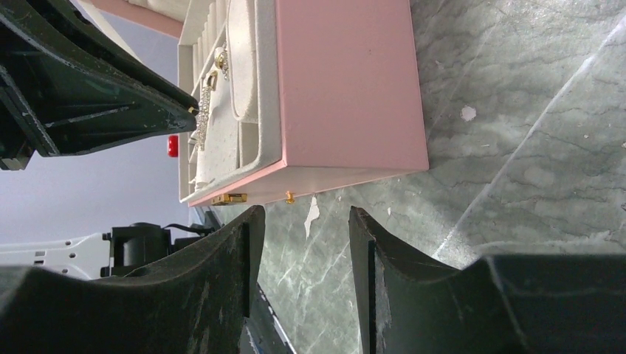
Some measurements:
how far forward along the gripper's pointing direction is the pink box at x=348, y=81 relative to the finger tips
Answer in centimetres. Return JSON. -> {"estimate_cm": 3.8}
